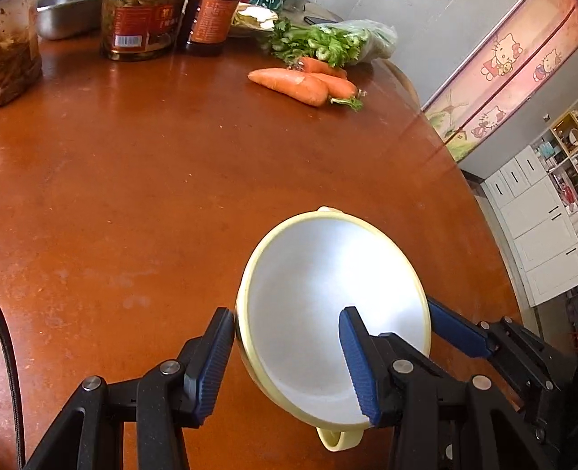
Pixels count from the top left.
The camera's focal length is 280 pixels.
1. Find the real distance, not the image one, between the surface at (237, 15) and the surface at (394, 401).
About 19.6 inches apart.
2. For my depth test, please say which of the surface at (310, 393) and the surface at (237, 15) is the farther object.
The surface at (237, 15).
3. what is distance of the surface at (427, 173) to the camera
About 13.3 inches.
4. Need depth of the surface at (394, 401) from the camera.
About 2.6 inches.
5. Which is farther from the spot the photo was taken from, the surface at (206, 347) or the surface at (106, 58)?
Looks like the surface at (106, 58).
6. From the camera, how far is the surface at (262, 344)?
Looks like 5.1 inches.
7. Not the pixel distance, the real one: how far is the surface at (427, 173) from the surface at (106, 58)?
16.9 inches or so.
